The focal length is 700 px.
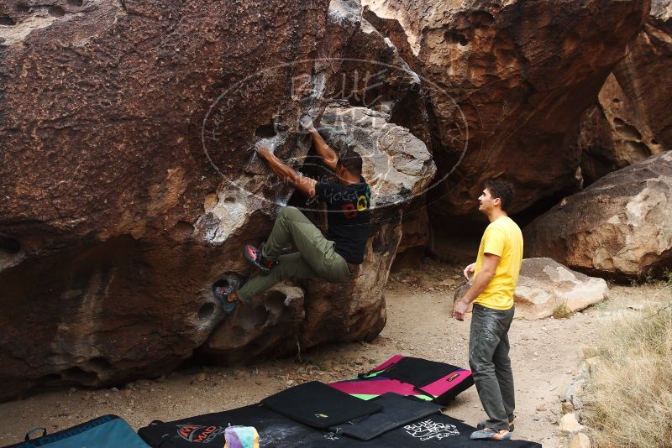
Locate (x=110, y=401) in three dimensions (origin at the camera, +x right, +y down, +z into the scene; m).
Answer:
(-1.40, 1.11, 4.35)

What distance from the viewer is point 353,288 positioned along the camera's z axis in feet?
16.3

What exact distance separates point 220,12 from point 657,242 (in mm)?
4979

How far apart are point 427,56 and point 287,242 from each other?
350 cm

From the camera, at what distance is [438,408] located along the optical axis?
396 cm

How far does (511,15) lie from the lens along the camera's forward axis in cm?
642

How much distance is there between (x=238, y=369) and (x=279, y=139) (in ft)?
5.67

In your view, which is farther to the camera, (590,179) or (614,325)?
(590,179)

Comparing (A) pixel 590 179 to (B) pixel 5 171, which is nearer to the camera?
(B) pixel 5 171

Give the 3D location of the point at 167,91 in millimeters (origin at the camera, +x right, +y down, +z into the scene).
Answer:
(-887, -697, 3684)

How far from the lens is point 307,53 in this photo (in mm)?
4176

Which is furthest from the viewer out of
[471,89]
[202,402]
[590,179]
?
[590,179]

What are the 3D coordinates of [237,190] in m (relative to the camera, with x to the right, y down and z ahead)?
(-0.58, -0.20, 4.12)

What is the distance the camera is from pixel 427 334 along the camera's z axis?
5.88m

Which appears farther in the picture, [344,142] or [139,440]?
[344,142]

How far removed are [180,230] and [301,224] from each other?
692 mm

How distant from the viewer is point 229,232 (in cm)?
406

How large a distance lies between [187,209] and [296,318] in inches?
48.9

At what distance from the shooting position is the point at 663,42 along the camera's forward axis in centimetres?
851

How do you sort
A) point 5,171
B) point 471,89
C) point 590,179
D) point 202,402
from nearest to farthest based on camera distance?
1. point 5,171
2. point 202,402
3. point 471,89
4. point 590,179

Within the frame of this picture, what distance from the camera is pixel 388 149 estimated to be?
17.3ft

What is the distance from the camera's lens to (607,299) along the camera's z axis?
6383 millimetres

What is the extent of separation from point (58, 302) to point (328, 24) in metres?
2.35
